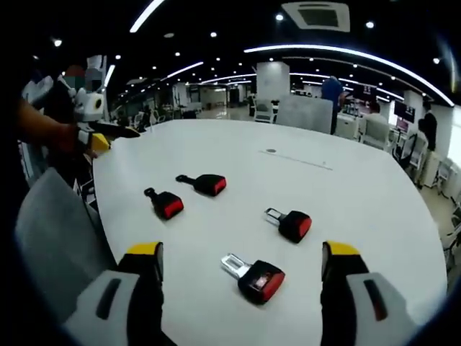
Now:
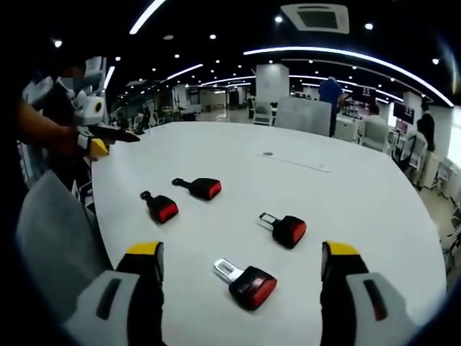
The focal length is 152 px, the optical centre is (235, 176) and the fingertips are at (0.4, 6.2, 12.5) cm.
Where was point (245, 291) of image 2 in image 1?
[254, 285]
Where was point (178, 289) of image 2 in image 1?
[185, 285]
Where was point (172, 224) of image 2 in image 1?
[177, 220]
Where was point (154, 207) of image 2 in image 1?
[159, 203]
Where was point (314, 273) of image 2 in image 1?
[316, 271]
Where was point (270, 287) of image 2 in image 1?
[279, 281]
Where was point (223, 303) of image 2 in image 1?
[231, 298]
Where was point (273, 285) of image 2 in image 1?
[281, 279]
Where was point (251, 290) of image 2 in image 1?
[259, 284]
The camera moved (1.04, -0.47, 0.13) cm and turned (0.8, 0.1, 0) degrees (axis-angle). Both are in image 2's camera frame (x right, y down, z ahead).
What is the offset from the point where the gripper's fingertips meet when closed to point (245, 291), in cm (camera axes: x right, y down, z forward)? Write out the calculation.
In image 1: (254, 285)
Lens distortion: too large to triangulate
Estimated depth ≈ 14.0 cm
Right of the camera ≈ 1.1 cm
Down from the camera ≈ 13.4 cm
From the fingertips = (right, down, depth) − fingertips = (1.1, 13.4, 14.0) − (0.4, 6.2, 12.5) = (0.7, 7.2, 1.5) cm
Between the fingers? no
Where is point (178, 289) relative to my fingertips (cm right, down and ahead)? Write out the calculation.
In image 1: (185, 285)
Lens distortion: too large to triangulate
Estimated depth ≈ 15.6 cm
Right of the camera ≈ -8.0 cm
Down from the camera ≈ 15.7 cm
From the fingertips = (right, down, depth) − fingertips = (-8.0, 15.7, 15.6) − (0.4, 6.2, 12.5) = (-8.4, 9.5, 3.1) cm
Between the fingers? no
